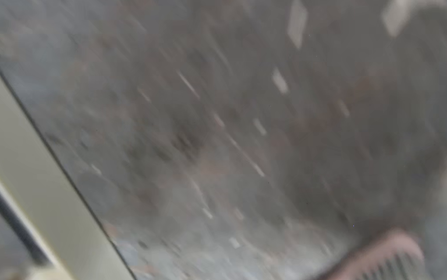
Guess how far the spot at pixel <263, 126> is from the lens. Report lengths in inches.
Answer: 3.0
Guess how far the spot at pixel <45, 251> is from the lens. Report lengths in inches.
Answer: 4.2
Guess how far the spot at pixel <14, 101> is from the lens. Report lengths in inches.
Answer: 4.1
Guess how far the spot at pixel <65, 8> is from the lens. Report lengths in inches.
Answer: 3.3
